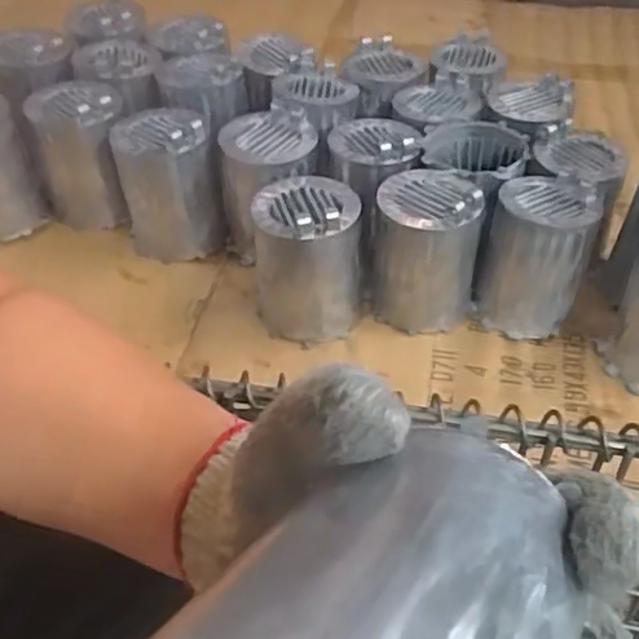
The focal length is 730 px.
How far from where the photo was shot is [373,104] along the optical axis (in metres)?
0.772

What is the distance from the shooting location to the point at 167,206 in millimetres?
680

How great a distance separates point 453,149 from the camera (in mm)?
693

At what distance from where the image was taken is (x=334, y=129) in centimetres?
69.5

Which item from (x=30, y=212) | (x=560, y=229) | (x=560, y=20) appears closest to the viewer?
(x=560, y=229)

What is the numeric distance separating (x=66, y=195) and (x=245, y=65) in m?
0.228

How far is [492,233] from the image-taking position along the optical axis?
0.614 metres

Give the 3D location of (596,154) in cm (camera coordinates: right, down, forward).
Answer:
(25.0, -14.8, 65.1)

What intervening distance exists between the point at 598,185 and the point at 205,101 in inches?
15.00

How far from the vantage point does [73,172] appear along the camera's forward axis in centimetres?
72.3

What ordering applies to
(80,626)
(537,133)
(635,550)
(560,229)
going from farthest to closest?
(537,133)
(560,229)
(80,626)
(635,550)

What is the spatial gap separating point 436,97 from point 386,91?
0.189ft

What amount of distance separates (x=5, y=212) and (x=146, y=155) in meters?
0.158

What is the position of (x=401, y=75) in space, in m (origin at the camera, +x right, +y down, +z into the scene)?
(0.089, -0.257, 0.795)

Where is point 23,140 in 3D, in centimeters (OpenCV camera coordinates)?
(-27.0, -16.3, 72.9)

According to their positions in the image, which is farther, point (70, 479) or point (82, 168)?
point (82, 168)

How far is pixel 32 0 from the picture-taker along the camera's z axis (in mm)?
1192

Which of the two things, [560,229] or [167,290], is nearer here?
[560,229]

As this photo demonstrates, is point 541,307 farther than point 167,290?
No

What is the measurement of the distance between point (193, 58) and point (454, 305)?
38.8cm

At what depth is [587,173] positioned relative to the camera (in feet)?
2.095

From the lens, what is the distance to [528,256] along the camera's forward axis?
603mm

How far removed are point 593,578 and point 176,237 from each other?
1.951 ft
